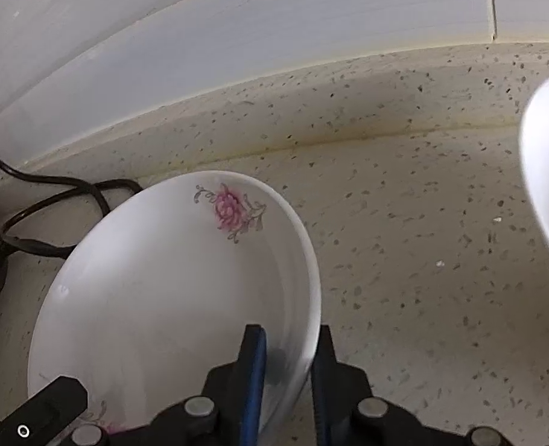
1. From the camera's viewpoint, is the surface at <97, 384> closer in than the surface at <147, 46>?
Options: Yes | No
Yes
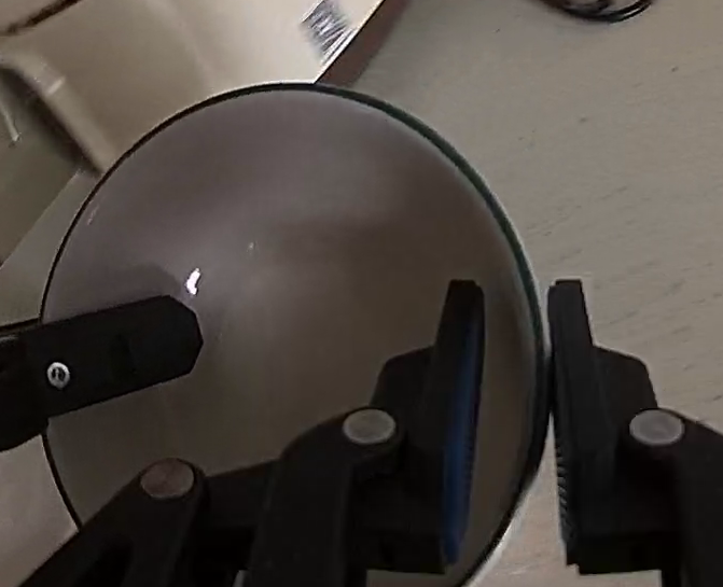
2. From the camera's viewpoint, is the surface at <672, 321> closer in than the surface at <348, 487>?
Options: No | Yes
No
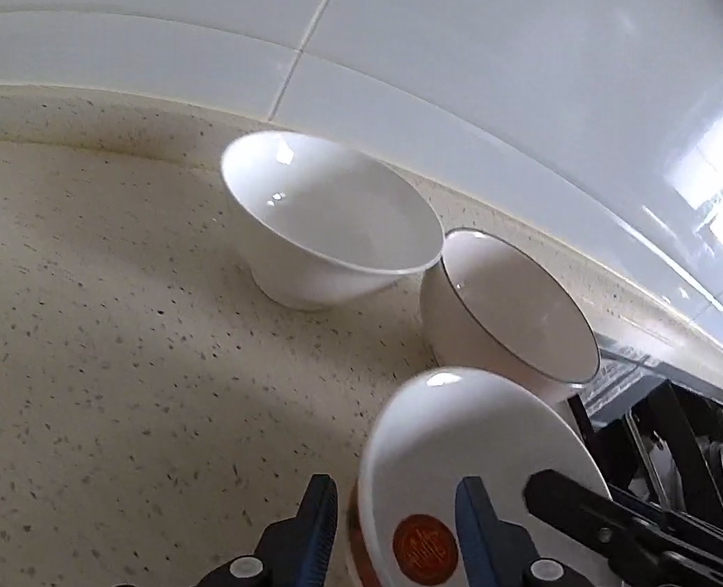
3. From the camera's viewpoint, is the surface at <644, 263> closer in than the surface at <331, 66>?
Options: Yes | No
No
